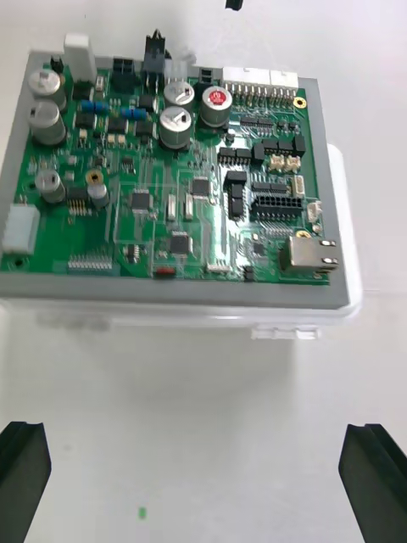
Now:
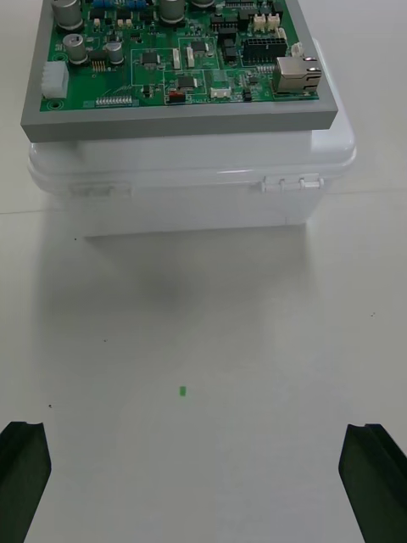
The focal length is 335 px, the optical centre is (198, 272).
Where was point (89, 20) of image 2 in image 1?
[74, 128]
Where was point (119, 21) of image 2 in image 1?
[111, 136]
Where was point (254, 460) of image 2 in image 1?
out of view
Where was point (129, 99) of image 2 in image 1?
[108, 264]
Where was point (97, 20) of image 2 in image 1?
[83, 132]
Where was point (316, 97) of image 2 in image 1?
[327, 282]
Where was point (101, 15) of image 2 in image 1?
[89, 123]
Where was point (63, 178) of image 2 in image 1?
[28, 306]
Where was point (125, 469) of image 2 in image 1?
out of view
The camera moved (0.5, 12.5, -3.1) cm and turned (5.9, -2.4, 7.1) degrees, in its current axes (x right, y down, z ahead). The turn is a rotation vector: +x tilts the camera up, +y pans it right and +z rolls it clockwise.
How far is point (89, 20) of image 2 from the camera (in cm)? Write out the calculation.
Match in image 1: (74, 128)
Lens distortion: small
Corrected for the turn = (74, 128) rotated by (-5.9, 2.4, -7.1) degrees = (80, 184)
Shift in y = 184 - 20 = 164 px
Pixels from centre = 184 - 272 = -88 px
Depth = (focal length · move down - pixels from centre · move ahead) / shift = (335 · 12.5 - (-88) · (-3.1)) / 164 = (4187.5 - 272.8) / 164 = 3914.7 / 164 = 23.9 cm
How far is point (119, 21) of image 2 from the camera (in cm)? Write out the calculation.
Match in image 1: (111, 136)
Lens distortion: small
Corrected for the turn = (111, 136) rotated by (-5.9, 2.4, -7.1) degrees = (115, 186)
Shift in y = 186 - 21 = 165 px
Pixels from centre = 186 - 272 = -86 px
Depth = (focal length · move down - pixels from centre · move ahead) / shift = (335 · 12.5 - (-86) · (-3.1)) / 165 = (4187.5 - 266.6) / 165 = 3920.9 / 165 = 23.8 cm
